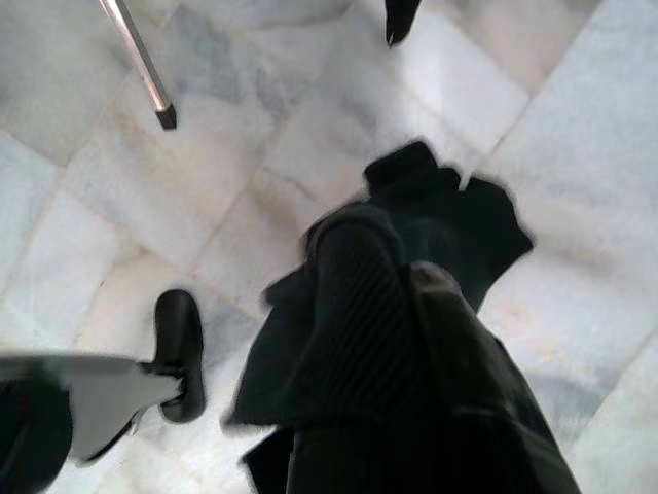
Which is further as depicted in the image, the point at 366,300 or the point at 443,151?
the point at 443,151

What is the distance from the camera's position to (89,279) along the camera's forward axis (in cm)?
65.1

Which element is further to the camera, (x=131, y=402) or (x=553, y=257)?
(x=553, y=257)

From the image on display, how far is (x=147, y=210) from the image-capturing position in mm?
642

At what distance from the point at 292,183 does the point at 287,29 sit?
0.766 ft

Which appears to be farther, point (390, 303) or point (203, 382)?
point (203, 382)

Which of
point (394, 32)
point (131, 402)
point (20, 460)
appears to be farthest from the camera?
point (394, 32)

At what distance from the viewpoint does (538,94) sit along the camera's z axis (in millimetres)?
611

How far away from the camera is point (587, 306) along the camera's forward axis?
0.61 metres

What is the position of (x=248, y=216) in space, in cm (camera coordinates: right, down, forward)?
(-12.4, -3.6, 63.4)

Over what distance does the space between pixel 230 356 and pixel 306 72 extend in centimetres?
44.9

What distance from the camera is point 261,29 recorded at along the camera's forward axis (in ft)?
2.06

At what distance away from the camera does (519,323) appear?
0.61m

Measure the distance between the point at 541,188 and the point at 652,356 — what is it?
0.29 m

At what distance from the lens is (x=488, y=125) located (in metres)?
0.61

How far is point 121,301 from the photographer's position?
650mm

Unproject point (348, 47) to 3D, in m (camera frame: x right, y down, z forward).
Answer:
(0.027, -0.289, 0.622)

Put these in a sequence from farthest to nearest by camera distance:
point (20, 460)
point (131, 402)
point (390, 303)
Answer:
point (131, 402), point (20, 460), point (390, 303)

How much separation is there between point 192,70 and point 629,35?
649 mm

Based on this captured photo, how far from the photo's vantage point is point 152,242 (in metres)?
0.64

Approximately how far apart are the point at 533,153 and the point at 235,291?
0.49 metres

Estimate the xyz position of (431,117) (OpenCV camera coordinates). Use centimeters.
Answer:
(15.0, -18.2, 61.6)

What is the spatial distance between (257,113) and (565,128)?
18.04 inches
